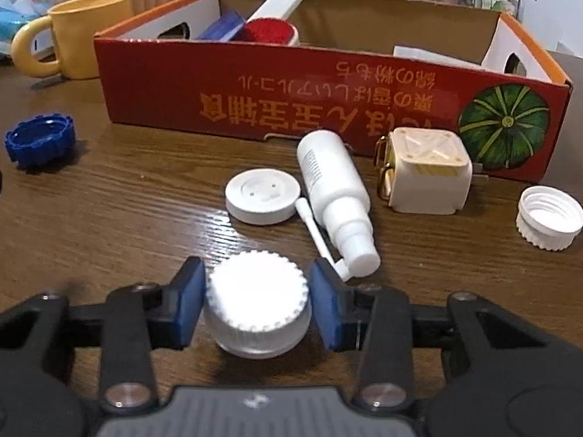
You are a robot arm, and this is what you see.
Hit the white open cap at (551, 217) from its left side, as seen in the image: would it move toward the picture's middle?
no
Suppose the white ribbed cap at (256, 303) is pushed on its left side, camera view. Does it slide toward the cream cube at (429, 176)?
yes
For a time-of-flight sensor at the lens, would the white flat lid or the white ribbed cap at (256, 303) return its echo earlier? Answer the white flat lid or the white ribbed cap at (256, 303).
the white ribbed cap
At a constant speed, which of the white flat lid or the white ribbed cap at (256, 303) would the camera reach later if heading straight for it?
the white flat lid
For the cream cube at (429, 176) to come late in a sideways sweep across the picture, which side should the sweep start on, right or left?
left
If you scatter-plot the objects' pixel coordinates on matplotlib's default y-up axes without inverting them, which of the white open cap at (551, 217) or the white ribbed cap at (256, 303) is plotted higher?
the white ribbed cap
